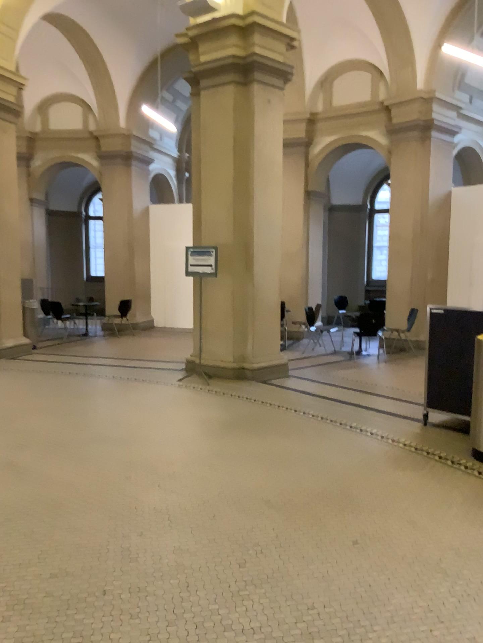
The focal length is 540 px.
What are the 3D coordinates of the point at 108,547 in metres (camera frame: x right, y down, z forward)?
(-0.73, 1.24, 2.93)

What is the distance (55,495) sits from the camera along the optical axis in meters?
3.58

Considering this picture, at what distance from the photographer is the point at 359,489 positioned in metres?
3.70

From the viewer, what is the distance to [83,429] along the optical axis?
194 inches

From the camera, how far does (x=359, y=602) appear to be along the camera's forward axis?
249 centimetres

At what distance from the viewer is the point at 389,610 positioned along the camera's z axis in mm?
2439

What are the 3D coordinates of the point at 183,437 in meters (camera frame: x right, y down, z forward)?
(-0.52, 1.04, 4.80)

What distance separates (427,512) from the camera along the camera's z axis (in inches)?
133

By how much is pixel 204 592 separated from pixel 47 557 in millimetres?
884

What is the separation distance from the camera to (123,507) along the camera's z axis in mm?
3408

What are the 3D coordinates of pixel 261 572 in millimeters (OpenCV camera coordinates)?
(96, 1271, 2711)

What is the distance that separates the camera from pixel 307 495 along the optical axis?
142 inches

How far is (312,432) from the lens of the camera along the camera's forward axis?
4961 mm

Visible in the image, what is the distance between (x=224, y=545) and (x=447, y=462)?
212cm
